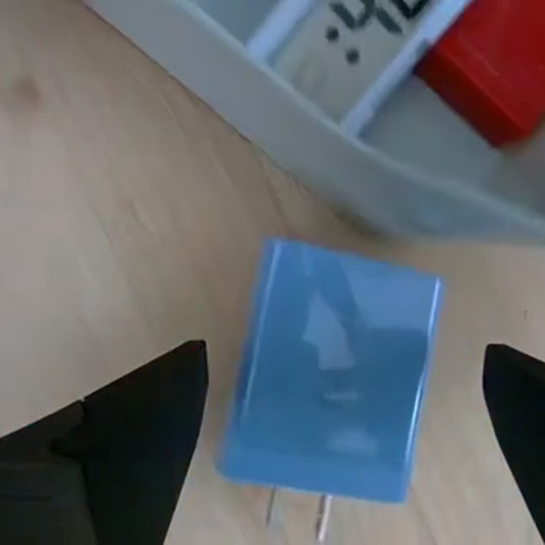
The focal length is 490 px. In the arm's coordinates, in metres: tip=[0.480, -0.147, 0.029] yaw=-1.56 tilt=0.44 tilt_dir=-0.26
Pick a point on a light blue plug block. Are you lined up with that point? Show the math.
Light blue plug block: at (330, 371)
Where the gripper would land: (338, 361)
Gap right in the picture ≈ -0.002 m
Gap up in the picture ≈ -0.002 m
Picture right, in the arm's axes = (cos(yaw), sin(yaw)) = (cos(-1.56), sin(-1.56)) = (0.011, -1.000)
Picture up, in the arm's axes = (-sin(yaw), cos(yaw)) = (1.000, 0.011)
Move = gap right · picture right + gap up · picture up = -0.002 · (0.011, -1.000) + (-0.002) · (1.000, 0.011) = (-0.002, 0.002) m
Target = tip + move = (0.480, -0.147) + (-0.002, 0.002) = (0.478, -0.145) m
Distance to move = √((-0.002)² + 0.002²) = 0.003 m
Lined up (within 0.02 m)? 0.003 < 0.02, so yes
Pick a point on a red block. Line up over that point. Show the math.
Red block: at (521, 61)
Where the gripper would land: (338, 361)
Gap right in the picture ≈ 0.052 m
Gap up in the picture ≈ 0.079 m
Picture right, in the arm's axes = (cos(yaw), sin(yaw)) = (cos(-1.56), sin(-1.56)) = (0.011, -1.000)
Picture up, in the arm's axes = (-sin(yaw), cos(yaw)) = (1.000, 0.011)
Move = gap right · picture right + gap up · picture up = 0.052 · (0.011, -1.000) + 0.079 · (1.000, 0.011) = (0.080, -0.051) m
Target = tip + move = (0.480, -0.147) + (0.080, -0.051) = (0.560, -0.198) m
Distance to move = √(0.080² + (-0.051)²) = 0.095 m
Lined up before moving (within 0.02 m)? 0.095 ≥ 0.02, so no
